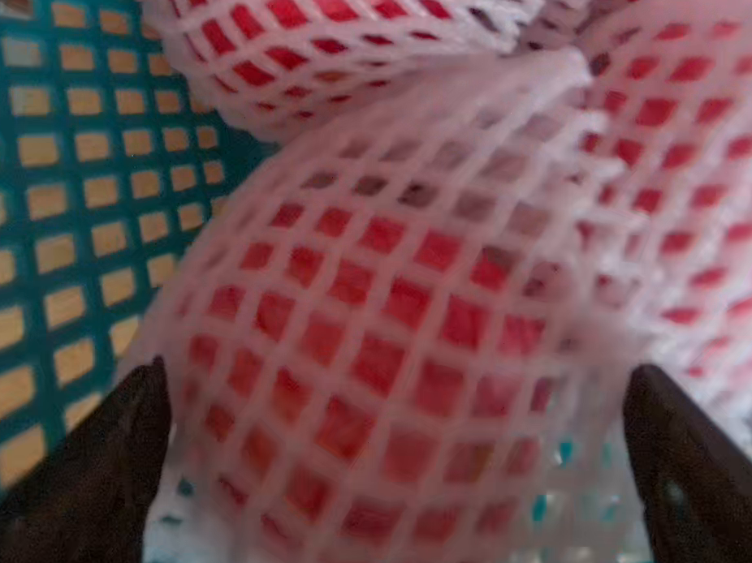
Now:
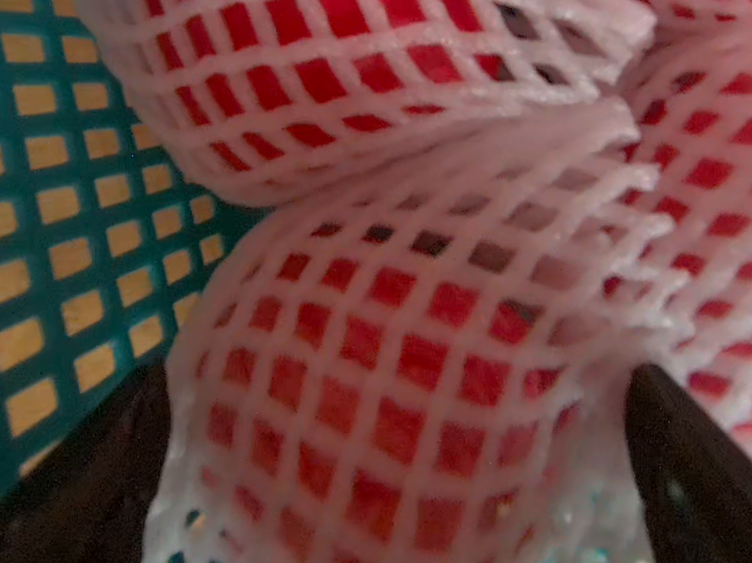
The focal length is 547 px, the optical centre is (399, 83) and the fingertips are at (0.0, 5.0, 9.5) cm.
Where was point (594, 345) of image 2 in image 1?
[572, 305]
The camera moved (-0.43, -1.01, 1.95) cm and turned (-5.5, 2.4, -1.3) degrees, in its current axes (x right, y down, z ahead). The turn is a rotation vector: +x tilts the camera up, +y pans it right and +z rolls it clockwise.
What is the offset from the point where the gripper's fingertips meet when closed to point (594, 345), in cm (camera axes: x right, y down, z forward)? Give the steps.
Match in image 1: (572, 305)
Lens distortion: small
Corrected for the turn = (572, 305) rotated by (5.5, -2.4, 1.3) degrees = (538, 247)
Disparity in y = 247 - 345 = -98 px
Pixels from centre = 247 - 83 = 164 px
Depth = (focal length × move down - pixels from centre × move ahead) / disparity = (547 × (-1.01) - 164 × 1.95) / (-98) = (-552.47 - 319.8) / (-98) = -872.27 / (-98) = 8.9 cm
Right of the camera ≈ 3.2 cm
Down from the camera ≈ 4.0 cm
From the fingertips = (right, down, depth) - fingertips = (3.2, 4.0, 8.9) - (0.0, 5.0, 9.5) = (3.2, -1.0, -0.6) cm
Is that point where the fingertips would close? maybe
